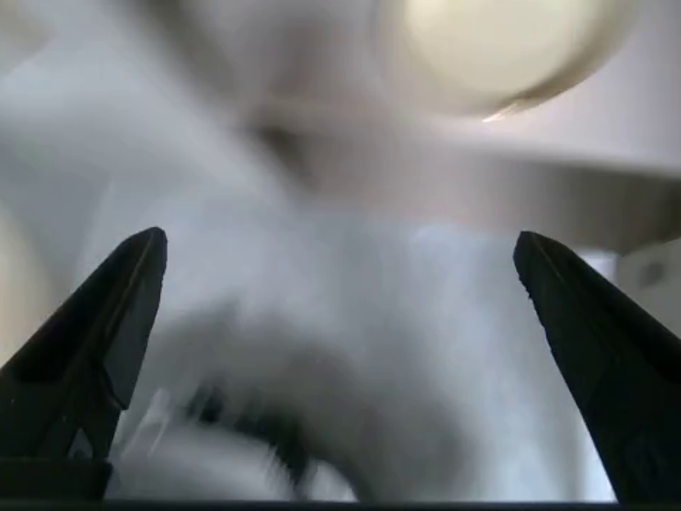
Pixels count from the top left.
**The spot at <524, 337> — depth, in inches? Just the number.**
28

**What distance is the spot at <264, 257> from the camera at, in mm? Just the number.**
784

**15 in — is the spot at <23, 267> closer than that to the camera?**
no

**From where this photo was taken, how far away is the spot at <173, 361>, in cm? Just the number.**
78

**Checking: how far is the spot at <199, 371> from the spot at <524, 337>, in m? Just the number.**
0.52

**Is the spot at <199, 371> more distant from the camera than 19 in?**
yes

